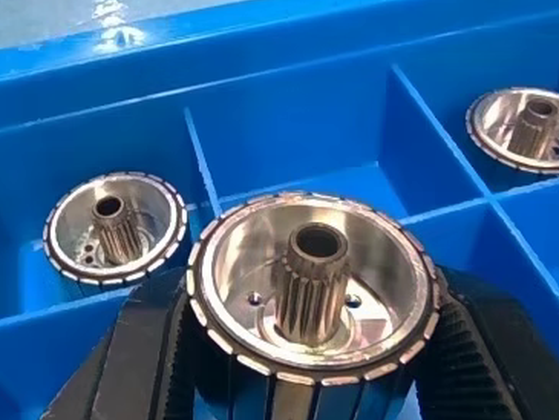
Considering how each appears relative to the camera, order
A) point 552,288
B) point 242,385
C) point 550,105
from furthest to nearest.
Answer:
1. point 550,105
2. point 552,288
3. point 242,385

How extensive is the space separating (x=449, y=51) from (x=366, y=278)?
98mm

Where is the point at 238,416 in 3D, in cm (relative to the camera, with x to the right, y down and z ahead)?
(-0.6, 2.9, 8.6)

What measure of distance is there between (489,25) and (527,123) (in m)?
0.028

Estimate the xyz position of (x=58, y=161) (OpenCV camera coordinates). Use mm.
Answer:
(-56, -12, 150)

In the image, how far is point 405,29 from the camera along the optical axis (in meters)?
0.159

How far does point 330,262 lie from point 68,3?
0.752ft

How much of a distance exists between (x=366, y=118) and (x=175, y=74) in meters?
0.058

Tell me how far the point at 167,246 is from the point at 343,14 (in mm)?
70

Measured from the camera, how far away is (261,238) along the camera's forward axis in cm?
9.4

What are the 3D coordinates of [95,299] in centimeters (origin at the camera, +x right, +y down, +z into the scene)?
(-3.5, 1.7, 11.2)

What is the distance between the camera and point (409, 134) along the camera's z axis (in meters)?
0.164

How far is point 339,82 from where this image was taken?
16.2cm

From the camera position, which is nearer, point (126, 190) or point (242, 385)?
point (242, 385)

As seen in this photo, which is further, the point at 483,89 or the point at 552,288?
the point at 483,89

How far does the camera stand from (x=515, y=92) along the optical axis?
176mm

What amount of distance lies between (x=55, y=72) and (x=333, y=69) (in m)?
0.069

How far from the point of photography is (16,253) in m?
0.158

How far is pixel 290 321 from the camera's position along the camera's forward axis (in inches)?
3.26

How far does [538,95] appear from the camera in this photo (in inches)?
6.86

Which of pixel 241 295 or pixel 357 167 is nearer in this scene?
pixel 241 295

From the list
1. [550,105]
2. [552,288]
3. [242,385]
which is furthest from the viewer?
[550,105]

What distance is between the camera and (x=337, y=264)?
3.21 inches
